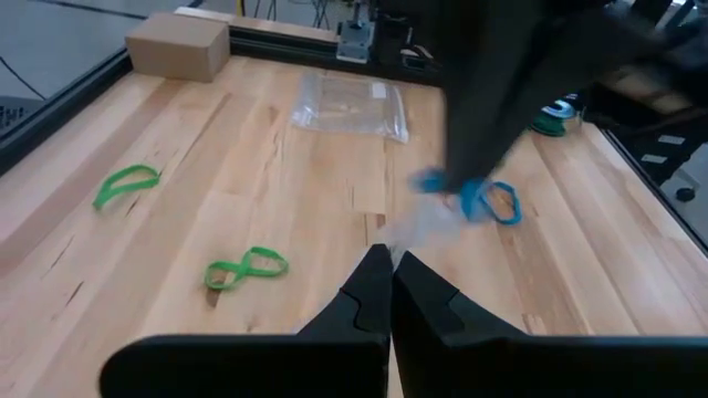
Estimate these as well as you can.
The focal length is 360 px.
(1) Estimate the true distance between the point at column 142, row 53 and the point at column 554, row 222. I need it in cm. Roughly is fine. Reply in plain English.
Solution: Straight line: 56 centimeters.
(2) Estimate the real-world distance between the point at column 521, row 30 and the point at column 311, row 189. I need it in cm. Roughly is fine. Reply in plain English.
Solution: It comes to 28 centimeters.
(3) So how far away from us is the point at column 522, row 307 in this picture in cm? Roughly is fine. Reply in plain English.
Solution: Roughly 31 centimeters from the viewpoint.
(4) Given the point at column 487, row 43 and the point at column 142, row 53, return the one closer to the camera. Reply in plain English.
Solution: Pretty sure it's the point at column 487, row 43.
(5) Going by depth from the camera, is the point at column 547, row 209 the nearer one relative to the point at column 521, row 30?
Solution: No
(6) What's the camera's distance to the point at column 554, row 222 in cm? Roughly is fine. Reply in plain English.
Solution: Maybe 40 centimeters.
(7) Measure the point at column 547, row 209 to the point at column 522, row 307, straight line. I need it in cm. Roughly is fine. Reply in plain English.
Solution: Roughly 15 centimeters in a straight line.
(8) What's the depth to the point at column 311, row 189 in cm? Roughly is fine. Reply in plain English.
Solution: Roughly 38 centimeters from the viewpoint.
